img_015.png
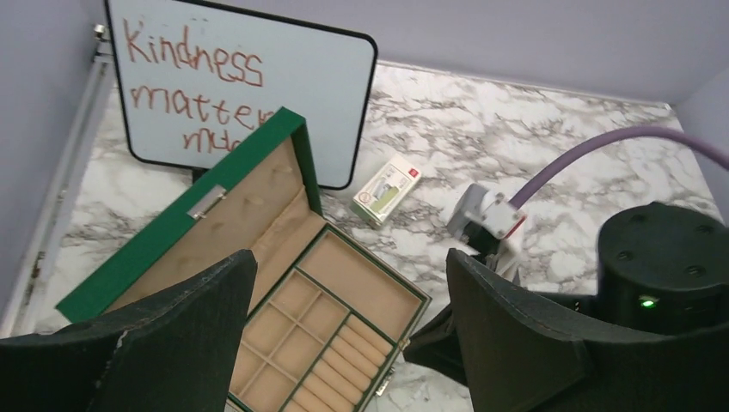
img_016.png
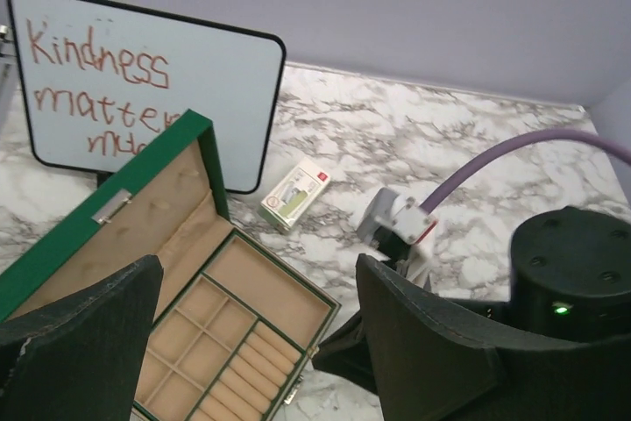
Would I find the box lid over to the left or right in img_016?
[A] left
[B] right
A
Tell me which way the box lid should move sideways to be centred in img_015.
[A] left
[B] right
B
